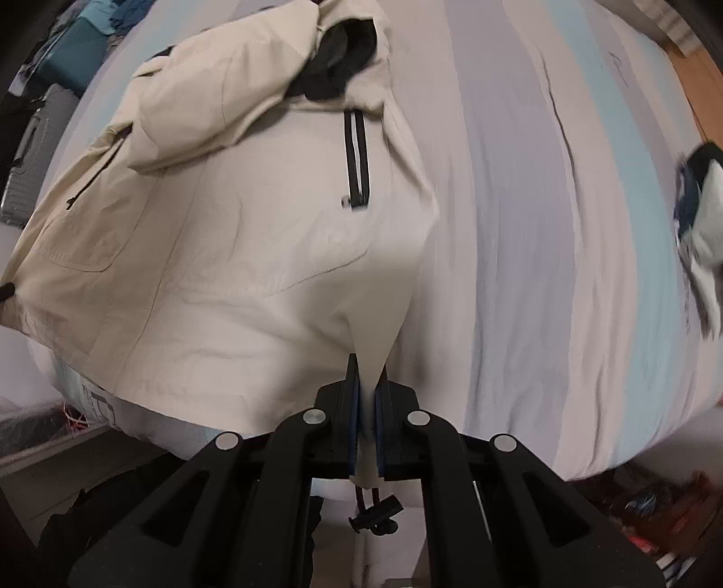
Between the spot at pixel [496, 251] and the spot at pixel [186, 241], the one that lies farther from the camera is the spot at pixel [496, 251].
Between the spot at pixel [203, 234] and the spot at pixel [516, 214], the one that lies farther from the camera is the spot at pixel [516, 214].
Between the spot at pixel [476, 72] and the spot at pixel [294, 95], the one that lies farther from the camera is the spot at pixel [476, 72].
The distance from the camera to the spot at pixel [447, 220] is 26.3 centimeters.
